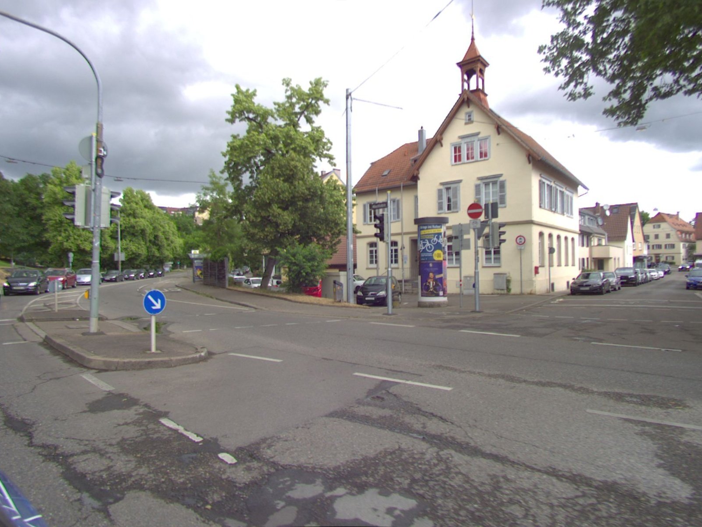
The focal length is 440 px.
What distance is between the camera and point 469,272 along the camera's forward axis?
29.5m

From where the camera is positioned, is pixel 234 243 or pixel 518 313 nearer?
pixel 518 313

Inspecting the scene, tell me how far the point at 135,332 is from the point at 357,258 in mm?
33936

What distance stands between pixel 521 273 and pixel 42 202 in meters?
76.5

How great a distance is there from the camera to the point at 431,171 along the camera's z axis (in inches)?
1222

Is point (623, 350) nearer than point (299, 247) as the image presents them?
Yes

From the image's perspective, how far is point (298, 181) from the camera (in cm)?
2178

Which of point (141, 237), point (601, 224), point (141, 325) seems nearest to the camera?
point (141, 325)

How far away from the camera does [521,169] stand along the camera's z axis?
27.3 metres

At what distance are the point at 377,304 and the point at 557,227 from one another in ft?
54.0

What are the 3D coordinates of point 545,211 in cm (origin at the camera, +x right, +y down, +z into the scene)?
(1281, -333, 2907)

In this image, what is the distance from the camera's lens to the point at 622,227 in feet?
199

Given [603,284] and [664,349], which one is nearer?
[664,349]

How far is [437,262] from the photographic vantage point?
67.1 feet

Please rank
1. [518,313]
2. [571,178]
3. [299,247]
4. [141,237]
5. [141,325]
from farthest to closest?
[141,237]
[571,178]
[299,247]
[518,313]
[141,325]

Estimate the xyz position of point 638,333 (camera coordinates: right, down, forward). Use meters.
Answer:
(6.93, 1.65, 10.69)

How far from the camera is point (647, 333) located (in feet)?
35.6

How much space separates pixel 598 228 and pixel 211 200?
4566cm

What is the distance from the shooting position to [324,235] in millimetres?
21722

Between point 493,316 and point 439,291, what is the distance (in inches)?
224

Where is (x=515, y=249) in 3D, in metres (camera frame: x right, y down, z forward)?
(10.26, -0.87, 27.46)

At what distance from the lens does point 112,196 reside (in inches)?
400

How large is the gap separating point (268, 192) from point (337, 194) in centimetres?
802
